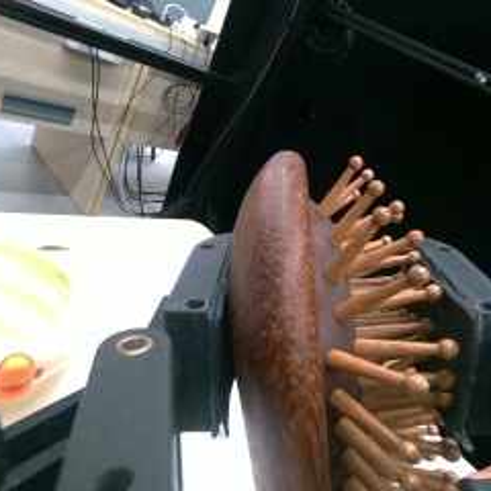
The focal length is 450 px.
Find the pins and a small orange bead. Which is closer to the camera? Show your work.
Pins: pixel (387, 307), depth ≈ 9.2 cm
Small orange bead: pixel (11, 373), depth ≈ 20.0 cm
Compare the depths: 9.2 < 20.0
Answer: pins
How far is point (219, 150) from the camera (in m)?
1.46
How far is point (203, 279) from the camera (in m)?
0.09
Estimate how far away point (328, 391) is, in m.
0.09
